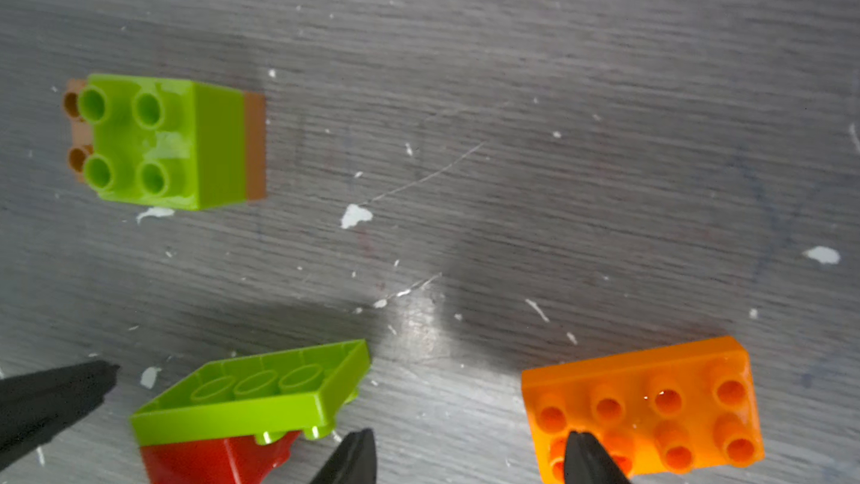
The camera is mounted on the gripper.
Please give the three-axis offset from the jaws to the red lego brick at (199, 471). I need it in inches. Left: 3 in, then down: 1 in, then forward: 0 in.
Before grasping the lime green square brick at (263, 396), does the gripper need to go left? Return a boolean. True
